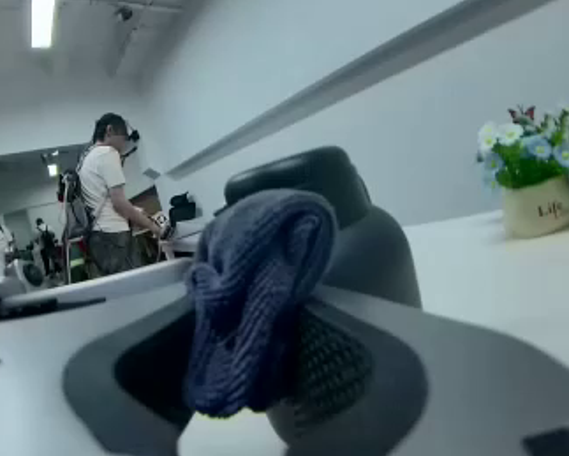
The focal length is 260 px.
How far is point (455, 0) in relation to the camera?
0.915m

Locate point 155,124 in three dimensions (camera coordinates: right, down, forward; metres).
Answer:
(-1.764, -1.365, 3.173)

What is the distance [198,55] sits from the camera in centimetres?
220.0

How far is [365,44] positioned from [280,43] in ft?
2.164

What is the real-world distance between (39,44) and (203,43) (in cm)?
169.1

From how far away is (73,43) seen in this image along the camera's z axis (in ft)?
6.591

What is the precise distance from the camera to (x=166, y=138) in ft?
10.167

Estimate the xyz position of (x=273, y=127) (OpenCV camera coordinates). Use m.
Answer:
(-0.074, -0.806, 2.054)

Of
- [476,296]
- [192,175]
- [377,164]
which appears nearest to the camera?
[476,296]

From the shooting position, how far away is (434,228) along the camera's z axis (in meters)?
0.595

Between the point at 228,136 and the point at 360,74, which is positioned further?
the point at 228,136

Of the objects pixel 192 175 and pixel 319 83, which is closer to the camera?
pixel 319 83

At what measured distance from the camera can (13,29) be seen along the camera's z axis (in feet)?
4.439

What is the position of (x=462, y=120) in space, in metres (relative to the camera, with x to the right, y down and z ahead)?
(0.970, -0.508, 1.236)

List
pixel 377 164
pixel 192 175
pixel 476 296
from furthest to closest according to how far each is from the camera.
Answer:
pixel 192 175 > pixel 377 164 > pixel 476 296

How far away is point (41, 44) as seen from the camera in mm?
1488

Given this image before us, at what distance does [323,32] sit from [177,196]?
273.3 cm

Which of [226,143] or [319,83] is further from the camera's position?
[226,143]

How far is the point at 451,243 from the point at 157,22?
3413 mm

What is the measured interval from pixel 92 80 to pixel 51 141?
108.2 centimetres

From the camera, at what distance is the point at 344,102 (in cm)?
160.9

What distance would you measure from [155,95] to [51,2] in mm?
1863

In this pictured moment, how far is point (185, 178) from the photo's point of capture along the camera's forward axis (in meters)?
3.274
